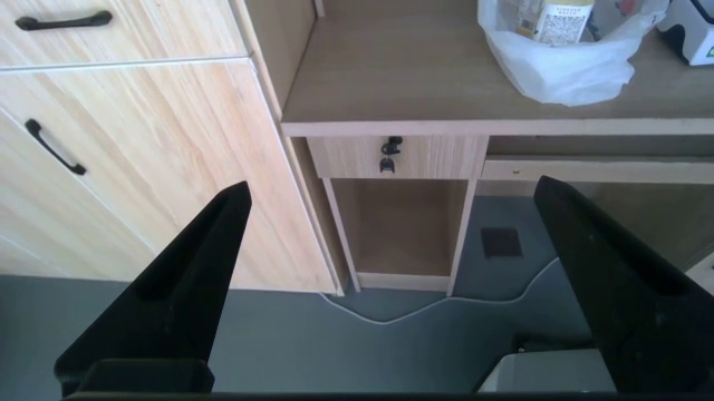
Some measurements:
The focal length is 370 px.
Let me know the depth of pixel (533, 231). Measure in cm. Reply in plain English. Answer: Seen from the camera, pixel (533, 231) lies at a depth of 109.3 centimeters.
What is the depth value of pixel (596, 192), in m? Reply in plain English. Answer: Relative to the camera, pixel (596, 192) sits at a depth of 1.114 meters.
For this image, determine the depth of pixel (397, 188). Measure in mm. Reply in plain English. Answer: In this image, the depth of pixel (397, 188) is roughly 1101 millimeters.
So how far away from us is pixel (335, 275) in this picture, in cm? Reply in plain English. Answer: Pixel (335, 275) lies at roughly 92.1 centimeters from the camera.
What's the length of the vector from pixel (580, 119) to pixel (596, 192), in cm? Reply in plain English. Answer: The vector from pixel (580, 119) to pixel (596, 192) has a length of 76.9 centimeters.
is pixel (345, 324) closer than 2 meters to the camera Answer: yes
